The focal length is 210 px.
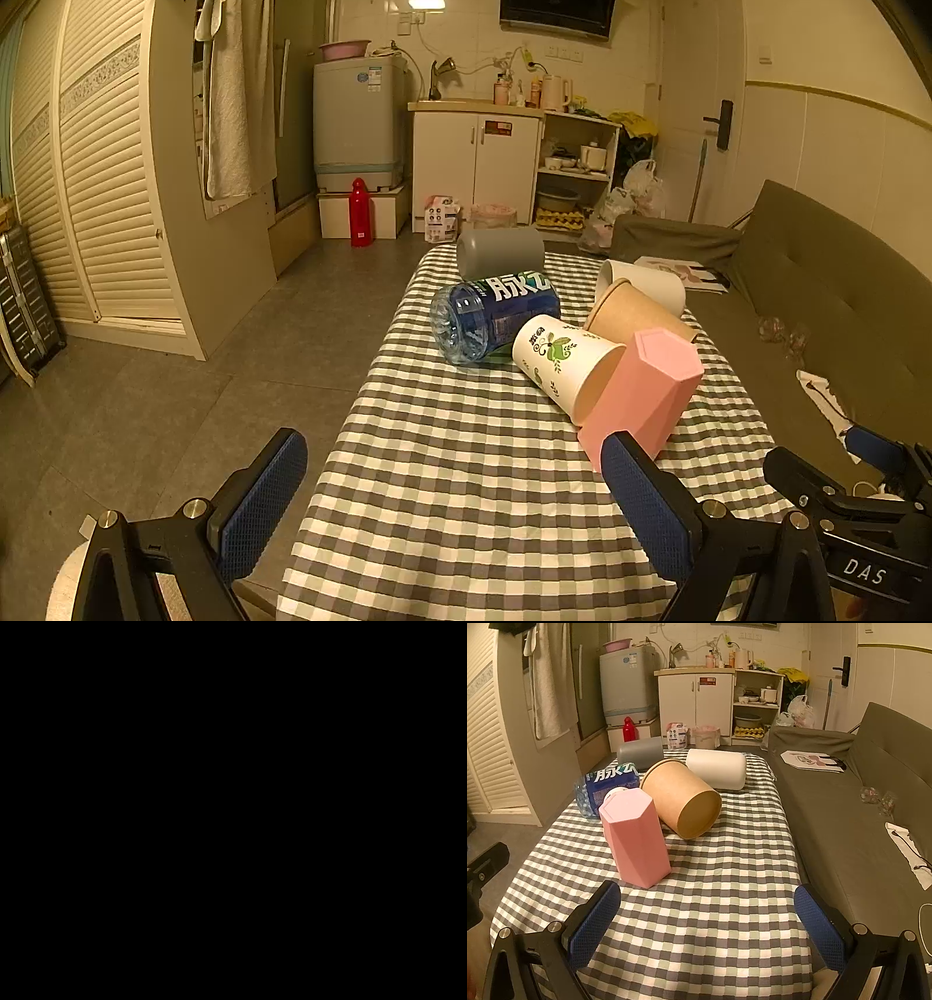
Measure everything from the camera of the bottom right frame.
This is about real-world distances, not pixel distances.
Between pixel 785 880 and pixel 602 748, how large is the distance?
212.7cm

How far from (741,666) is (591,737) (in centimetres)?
159.2

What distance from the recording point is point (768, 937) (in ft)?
0.54

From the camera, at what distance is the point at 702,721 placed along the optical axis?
6.354 feet

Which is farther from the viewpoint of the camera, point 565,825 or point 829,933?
point 565,825

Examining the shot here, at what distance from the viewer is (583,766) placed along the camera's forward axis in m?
1.60

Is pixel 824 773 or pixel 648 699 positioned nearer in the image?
pixel 824 773

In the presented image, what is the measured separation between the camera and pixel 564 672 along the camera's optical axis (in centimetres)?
100.6

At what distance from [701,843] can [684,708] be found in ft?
6.28

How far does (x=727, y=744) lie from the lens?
204.0 centimetres

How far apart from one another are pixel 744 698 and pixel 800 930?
2.18 m

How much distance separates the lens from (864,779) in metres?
0.83

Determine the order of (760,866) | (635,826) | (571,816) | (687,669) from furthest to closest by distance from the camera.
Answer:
(687,669), (571,816), (760,866), (635,826)

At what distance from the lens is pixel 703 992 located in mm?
126

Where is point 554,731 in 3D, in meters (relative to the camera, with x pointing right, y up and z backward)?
(-0.965, 0.544, -1.070)

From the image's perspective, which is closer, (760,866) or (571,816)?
(760,866)

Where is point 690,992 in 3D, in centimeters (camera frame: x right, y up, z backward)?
(-1.0, -15.1, -12.5)

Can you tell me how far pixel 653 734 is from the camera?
2002mm

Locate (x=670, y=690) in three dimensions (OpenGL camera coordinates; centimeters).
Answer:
(-28.8, 117.2, -175.9)

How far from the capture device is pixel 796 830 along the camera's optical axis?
726mm

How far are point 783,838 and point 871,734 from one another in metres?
1.06

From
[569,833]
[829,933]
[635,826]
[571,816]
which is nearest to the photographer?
[829,933]

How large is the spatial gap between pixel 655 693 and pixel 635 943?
2.24 meters
